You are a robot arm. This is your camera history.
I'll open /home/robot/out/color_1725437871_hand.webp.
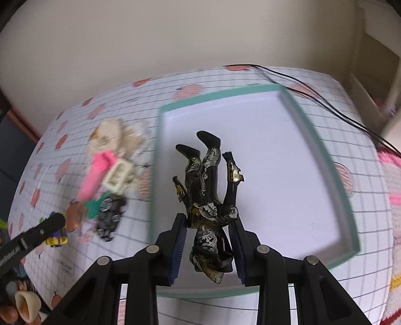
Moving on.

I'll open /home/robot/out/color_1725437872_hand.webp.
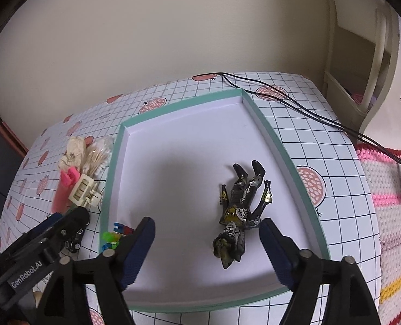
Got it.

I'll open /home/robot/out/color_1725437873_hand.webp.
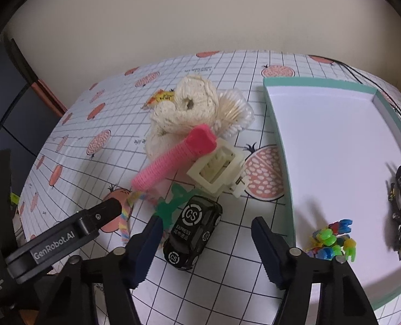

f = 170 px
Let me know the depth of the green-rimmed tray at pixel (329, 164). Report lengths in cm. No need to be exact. 14 cm
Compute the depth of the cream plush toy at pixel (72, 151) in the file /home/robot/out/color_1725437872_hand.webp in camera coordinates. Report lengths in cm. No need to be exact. 23 cm
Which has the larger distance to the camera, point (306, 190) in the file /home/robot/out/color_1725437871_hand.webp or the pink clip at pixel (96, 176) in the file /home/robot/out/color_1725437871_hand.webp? The pink clip at pixel (96, 176) in the file /home/robot/out/color_1725437871_hand.webp
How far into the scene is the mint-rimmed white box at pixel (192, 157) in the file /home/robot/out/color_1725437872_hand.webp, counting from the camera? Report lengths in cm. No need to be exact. 23 cm
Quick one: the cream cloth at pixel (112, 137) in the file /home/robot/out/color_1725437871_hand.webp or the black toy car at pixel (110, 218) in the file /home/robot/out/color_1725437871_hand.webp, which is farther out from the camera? The cream cloth
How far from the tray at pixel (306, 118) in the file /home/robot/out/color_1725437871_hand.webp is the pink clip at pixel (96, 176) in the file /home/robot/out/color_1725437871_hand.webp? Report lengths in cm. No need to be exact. 33 cm
